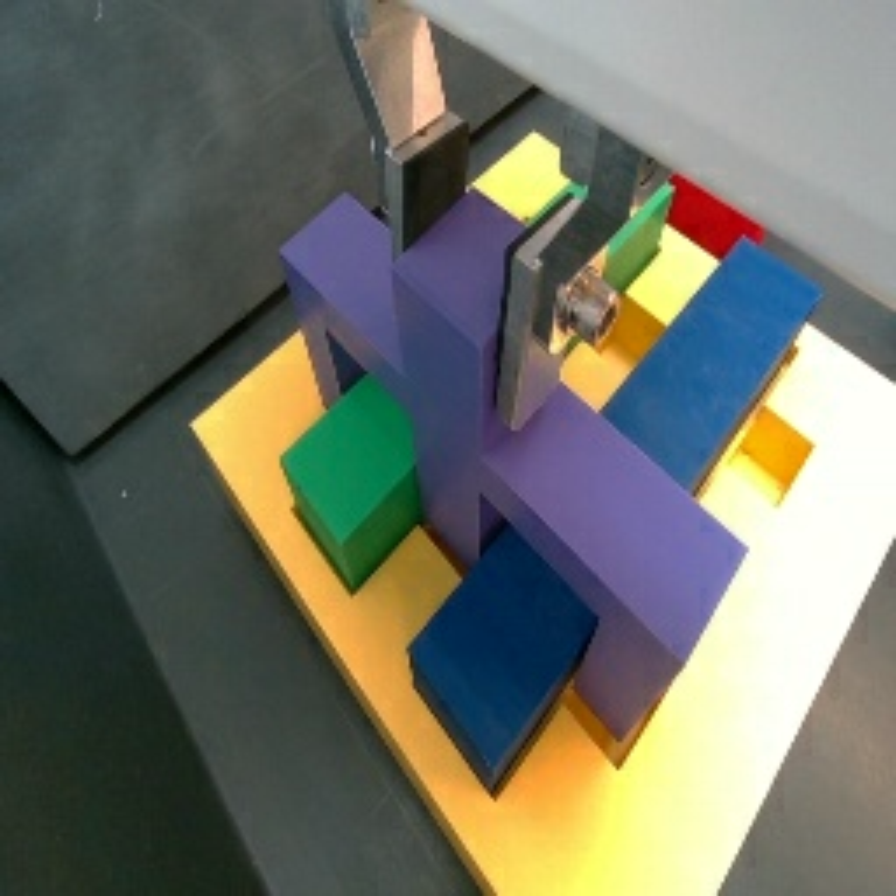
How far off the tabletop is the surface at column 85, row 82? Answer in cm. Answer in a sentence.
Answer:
Its height is 9.7 centimetres.
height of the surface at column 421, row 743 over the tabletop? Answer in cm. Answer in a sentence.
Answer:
It's 5.3 centimetres up.
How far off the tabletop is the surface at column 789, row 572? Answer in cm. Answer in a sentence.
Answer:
It's 5.3 centimetres up.
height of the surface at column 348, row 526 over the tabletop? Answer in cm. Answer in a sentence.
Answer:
Its height is 8.1 centimetres.
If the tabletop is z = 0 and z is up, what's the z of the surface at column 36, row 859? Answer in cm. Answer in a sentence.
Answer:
Its height is 8.0 centimetres.
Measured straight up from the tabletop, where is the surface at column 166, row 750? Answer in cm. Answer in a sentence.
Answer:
Its height is 1.7 centimetres.
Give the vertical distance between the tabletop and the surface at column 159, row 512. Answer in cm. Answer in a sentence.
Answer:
Its height is 0.0 centimetres.
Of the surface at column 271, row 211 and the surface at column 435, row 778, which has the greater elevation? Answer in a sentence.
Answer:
It's the surface at column 435, row 778.
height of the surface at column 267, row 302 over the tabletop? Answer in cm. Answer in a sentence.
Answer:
Its height is 0.0 centimetres.
